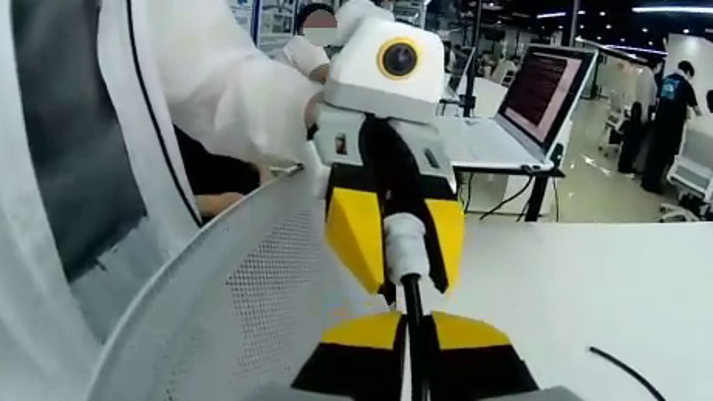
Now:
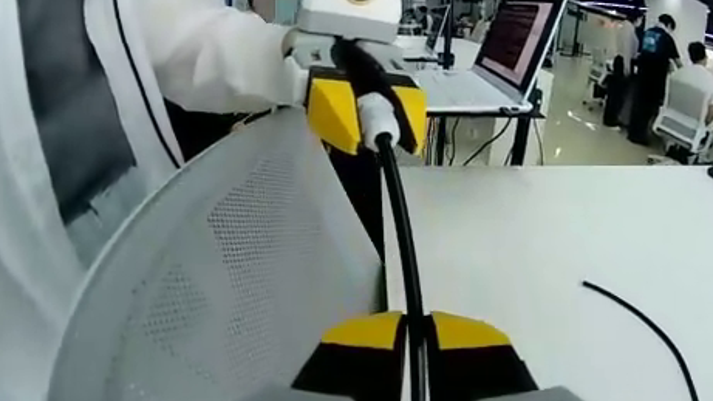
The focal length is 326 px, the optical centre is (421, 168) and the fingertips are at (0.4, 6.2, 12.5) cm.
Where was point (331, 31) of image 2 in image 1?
[361, 107]
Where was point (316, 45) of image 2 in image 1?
[342, 127]
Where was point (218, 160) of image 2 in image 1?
[238, 221]
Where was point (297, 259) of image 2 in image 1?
[311, 318]
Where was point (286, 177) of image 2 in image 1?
[304, 236]
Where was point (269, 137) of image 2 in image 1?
[290, 198]
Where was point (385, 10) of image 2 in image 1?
[425, 87]
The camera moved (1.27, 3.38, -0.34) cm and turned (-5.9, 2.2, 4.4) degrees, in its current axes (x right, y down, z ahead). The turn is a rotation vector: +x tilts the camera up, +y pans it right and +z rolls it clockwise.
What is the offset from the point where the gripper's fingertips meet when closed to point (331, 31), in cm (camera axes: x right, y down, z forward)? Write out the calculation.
Match in image 1: (361, 107)
Lens distortion: too large to triangulate
Estimated depth ≈ 21.5 cm
Right of the camera ≈ -6.5 cm
Down from the camera ≈ -9.8 cm
From the fingertips = (right, down, depth) − fingertips = (-6.5, -9.8, 21.5) − (0.4, 6.2, 12.5) = (-6.9, -16.0, 9.0) cm
Would closing now pinch that exact spot? no
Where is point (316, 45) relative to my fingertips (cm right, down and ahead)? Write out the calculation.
Match in image 1: (342, 127)
Lens distortion: too large to triangulate
Estimated depth ≈ 20.6 cm
Right of the camera ≈ -7.3 cm
Down from the camera ≈ -8.4 cm
From the fingertips = (right, down, depth) − fingertips = (-7.3, -8.4, 20.6) − (0.4, 6.2, 12.5) = (-7.7, -14.6, 8.1) cm
Would closing now pinch that exact spot? no
